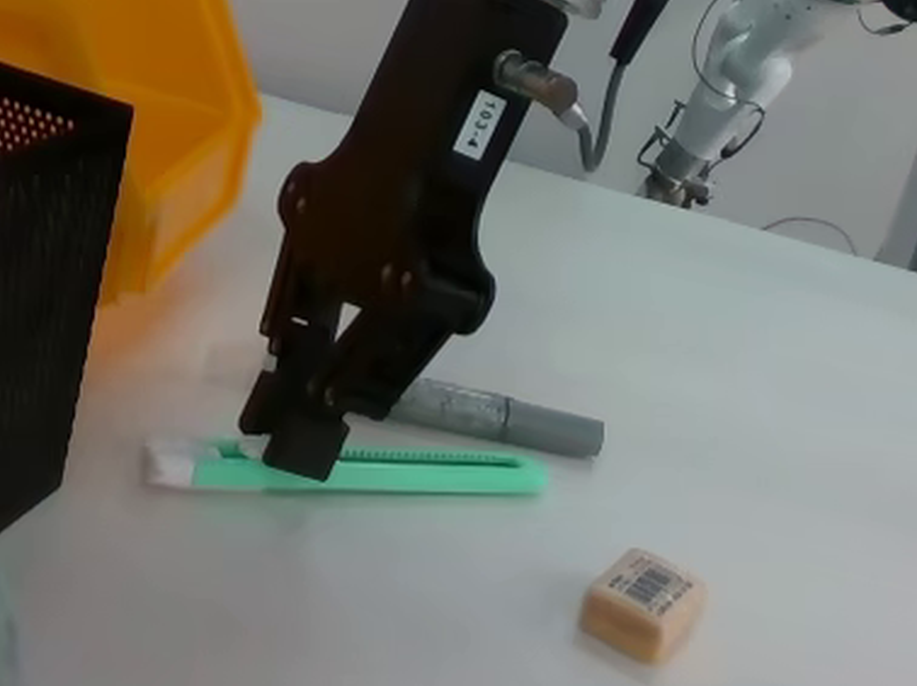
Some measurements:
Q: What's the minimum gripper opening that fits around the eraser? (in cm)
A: About 2.8 cm.
